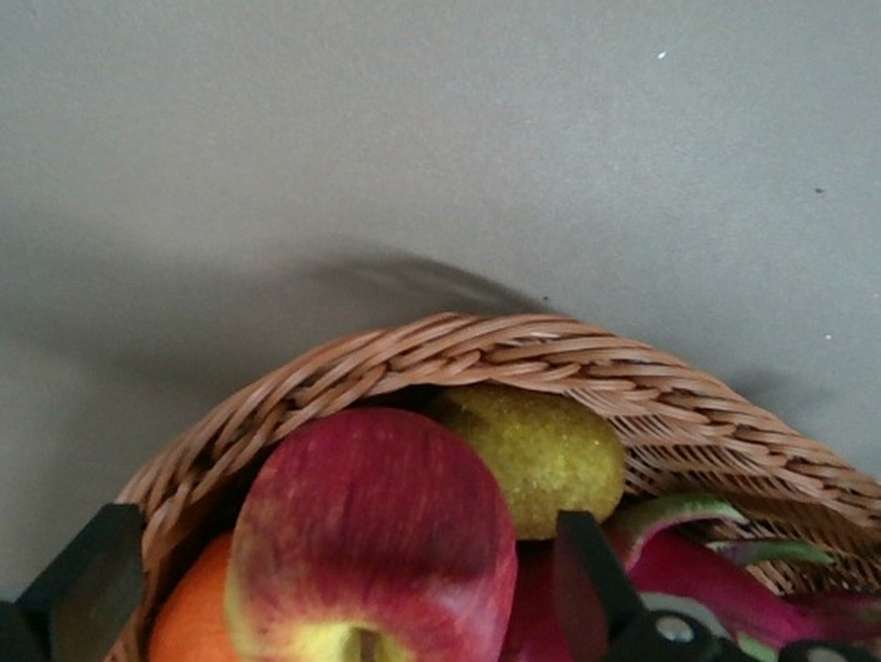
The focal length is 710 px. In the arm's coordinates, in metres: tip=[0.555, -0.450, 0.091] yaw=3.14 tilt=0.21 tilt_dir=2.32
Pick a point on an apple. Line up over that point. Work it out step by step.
Apple: pixel (374, 566)
Where the gripper would land: (349, 551)
Error right in the image: about 0.004 m
Error up in the image: about 0.008 m (measured parallel to the ground, though from here the point appears below the landing spot)
Image right, in the arm's axes = (cos(yaw), sin(yaw)) = (cos(3.14), sin(3.14)) = (-1.000, 0.002)
Image up, in the arm's axes = (-sin(yaw), cos(yaw)) = (-0.002, -1.000)
Move = error right * image right + error up * image up = 0.004 * (-1.000, 0.002) + 0.008 * (-0.002, -1.000) = (-0.004, -0.008) m
Goal = tip + move = (0.555, -0.450) + (-0.004, -0.008) = (0.551, -0.458) m
Distance to move = sqrt((-0.004)^2 + (-0.008)^2) = 0.009 m
Lined up to begin with (within 0.02 m)? 0.009 < 0.02, so yes
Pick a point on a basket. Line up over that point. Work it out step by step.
Basket: pixel (691, 432)
Where the gripper would land: (349, 551)
Error right in the image: about 0.110 m
Error up in the image: about 0.001 m
Image right, in the arm's axes = (cos(yaw), sin(yaw)) = (cos(3.14), sin(3.14)) = (-1.000, 0.002)
Image up, in the arm's axes = (-sin(yaw), cos(yaw)) = (-0.002, -1.000)
Move = error right * image right + error up * image up = 0.110 * (-1.000, 0.002) + 0.001 * (-0.002, -1.000) = (-0.110, -0.001) m
Goal = tip + move = (0.555, -0.450) + (-0.110, -0.001) = (0.445, -0.451) m
Distance to move = sqrt((-0.110)^2 + (-0.001)^2) = 0.110 m
Lined up to begin with (within 0.02 m)? 0.110 >= 0.02, so no
